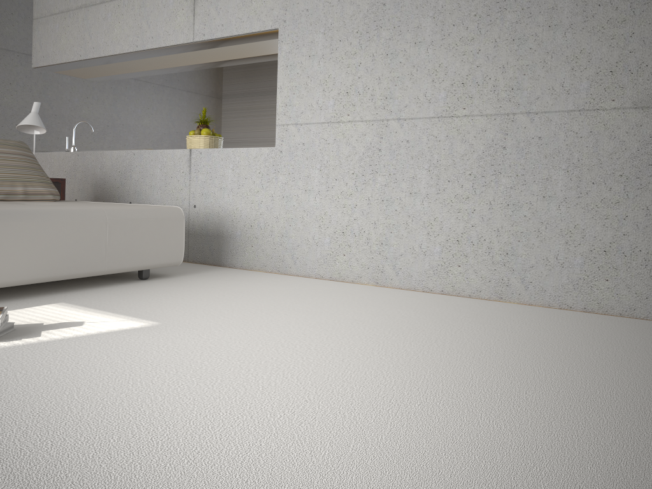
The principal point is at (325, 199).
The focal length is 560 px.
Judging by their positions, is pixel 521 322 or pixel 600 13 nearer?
pixel 521 322

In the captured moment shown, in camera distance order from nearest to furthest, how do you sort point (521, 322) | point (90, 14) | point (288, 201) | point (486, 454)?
point (486, 454) < point (521, 322) < point (288, 201) < point (90, 14)

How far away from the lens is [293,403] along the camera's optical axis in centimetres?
174

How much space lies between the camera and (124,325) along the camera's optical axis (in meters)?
2.66

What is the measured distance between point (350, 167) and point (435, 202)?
71 centimetres

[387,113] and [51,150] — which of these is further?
[51,150]

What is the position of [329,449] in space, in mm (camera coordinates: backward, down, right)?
(-1436, 637, 9)

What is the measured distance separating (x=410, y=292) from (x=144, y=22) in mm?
3609

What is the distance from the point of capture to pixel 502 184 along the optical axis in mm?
3567

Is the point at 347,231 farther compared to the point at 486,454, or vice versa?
the point at 347,231

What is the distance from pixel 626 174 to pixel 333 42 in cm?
220

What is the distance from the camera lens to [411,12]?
3.90 m

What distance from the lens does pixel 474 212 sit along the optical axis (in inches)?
144

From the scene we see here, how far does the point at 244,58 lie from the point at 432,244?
2.87m

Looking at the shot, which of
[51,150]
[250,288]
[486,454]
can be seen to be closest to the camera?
[486,454]

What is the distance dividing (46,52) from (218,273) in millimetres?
3588

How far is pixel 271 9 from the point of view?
4.55m

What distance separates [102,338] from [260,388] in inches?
36.6

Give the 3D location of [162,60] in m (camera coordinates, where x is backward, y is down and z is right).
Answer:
(-5.74, -1.42, -1.67)

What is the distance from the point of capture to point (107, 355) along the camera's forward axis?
2177 mm

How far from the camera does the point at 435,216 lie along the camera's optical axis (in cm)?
380

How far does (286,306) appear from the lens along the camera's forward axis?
3210 mm

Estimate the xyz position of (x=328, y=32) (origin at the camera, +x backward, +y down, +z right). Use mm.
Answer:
(-4262, -1262, 17)
